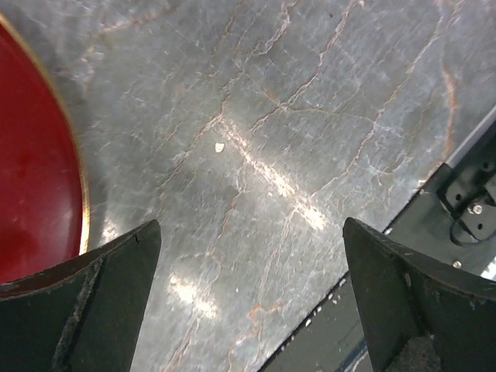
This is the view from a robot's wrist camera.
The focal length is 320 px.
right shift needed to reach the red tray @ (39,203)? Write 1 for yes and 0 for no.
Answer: 0
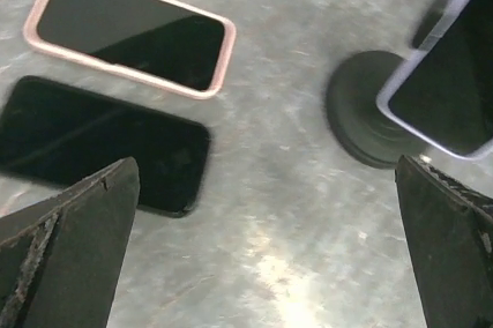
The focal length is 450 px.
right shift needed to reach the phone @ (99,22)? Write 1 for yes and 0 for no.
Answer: 0
